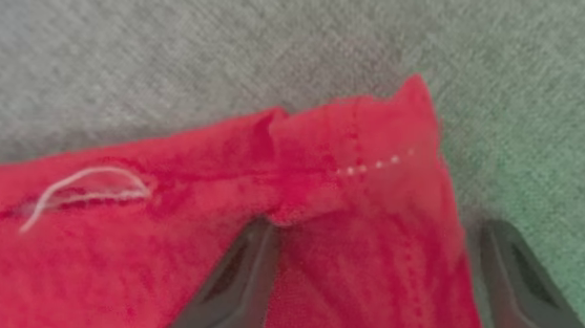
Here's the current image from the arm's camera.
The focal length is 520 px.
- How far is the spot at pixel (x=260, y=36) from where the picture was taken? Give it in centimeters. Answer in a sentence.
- The distance between the lens and the spot at pixel (x=260, y=36) is 11.3 centimeters.
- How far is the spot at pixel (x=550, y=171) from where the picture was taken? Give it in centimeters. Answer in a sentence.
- The distance between the lens and the spot at pixel (x=550, y=171) is 10.1 centimeters.
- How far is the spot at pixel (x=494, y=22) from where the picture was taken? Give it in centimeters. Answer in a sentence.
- The distance between the lens and the spot at pixel (x=494, y=22) is 10.5 centimeters.
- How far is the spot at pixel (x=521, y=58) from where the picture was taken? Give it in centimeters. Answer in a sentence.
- The distance between the lens and the spot at pixel (x=521, y=58) is 10.4 centimeters.
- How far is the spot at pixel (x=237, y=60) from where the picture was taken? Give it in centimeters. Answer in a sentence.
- The distance between the lens and the spot at pixel (x=237, y=60) is 11.3 centimeters.
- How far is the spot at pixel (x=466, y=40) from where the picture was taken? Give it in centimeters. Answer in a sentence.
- The distance between the lens and the spot at pixel (x=466, y=40) is 10.6 centimeters.
